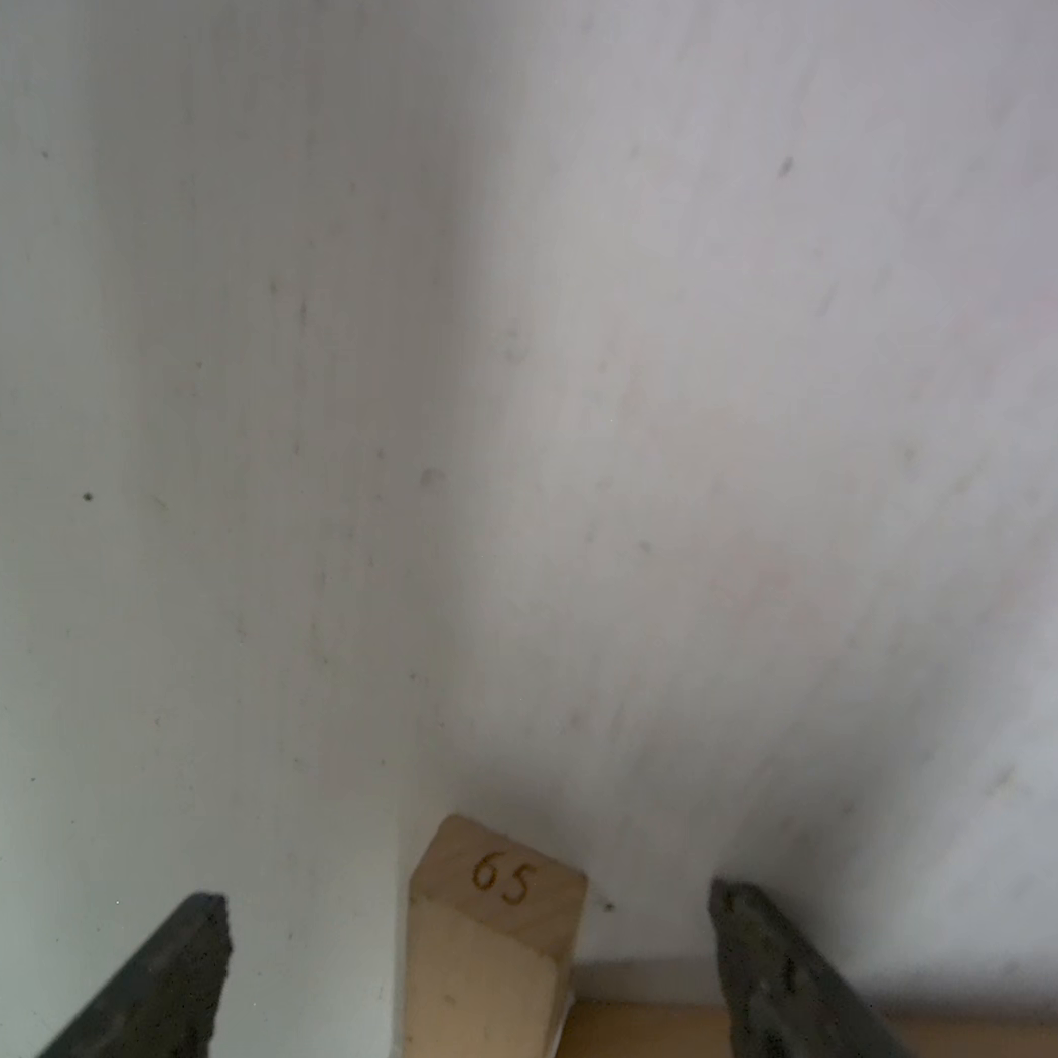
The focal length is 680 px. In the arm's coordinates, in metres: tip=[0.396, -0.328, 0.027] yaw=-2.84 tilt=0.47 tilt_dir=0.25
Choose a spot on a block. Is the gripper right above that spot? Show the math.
Block: at (495, 900)
Where the gripper would land: (488, 908)
Offset right in the image ≈ 0.000 m
Offset up in the image ≈ 0.000 m
Image right, in the arm's axes = (cos(yaw), sin(yaw)) = (cos(-2.84), sin(-2.84)) = (-0.955, -0.297)
Image up, in the arm's axes = (-sin(yaw), cos(yaw)) = (0.297, -0.955)
Move = offset right × image right + offset up × image up = 0.000 × (-0.955, -0.297) + 0.000 × (0.297, -0.955) = (0.000, 0.000) m
Target = tip + move = (0.396, -0.328) + (0.000, 0.000) = (0.396, -0.328) m
Distance to move = √(0.000² + 0.000²) = 0.000 m
Lined up (within 0.02 m)? 0.000 < 0.02, so yes
